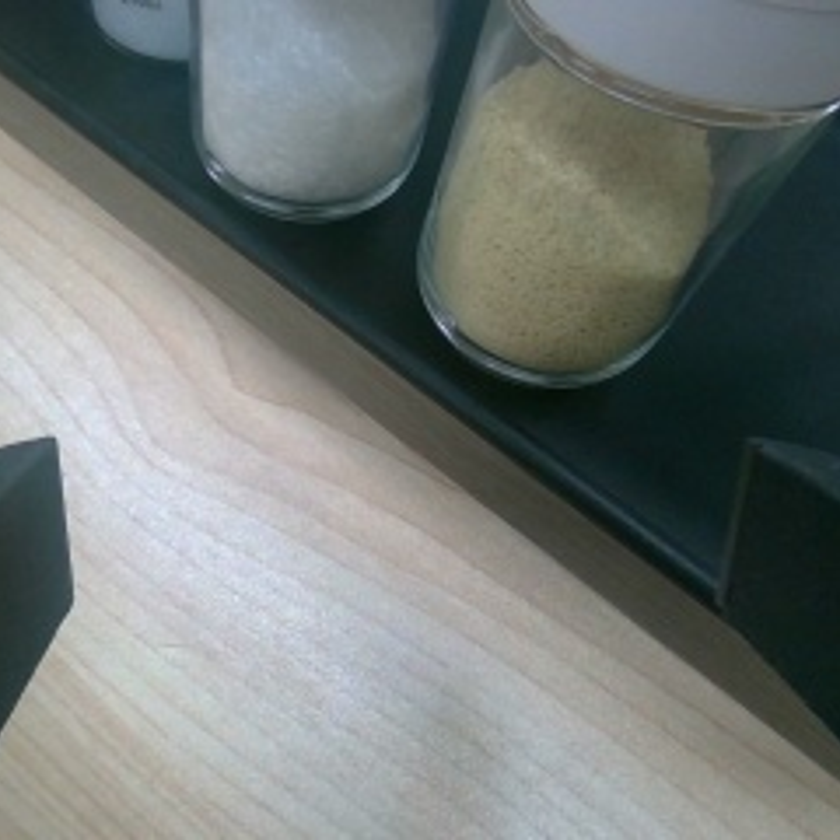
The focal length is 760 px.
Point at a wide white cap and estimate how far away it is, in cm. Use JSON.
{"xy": [733, 54], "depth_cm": 10.0}
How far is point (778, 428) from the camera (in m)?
0.168
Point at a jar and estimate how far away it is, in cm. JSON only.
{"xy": [309, 68], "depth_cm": 14.5}
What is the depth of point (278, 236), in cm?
17.2
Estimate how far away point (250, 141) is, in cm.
15.9
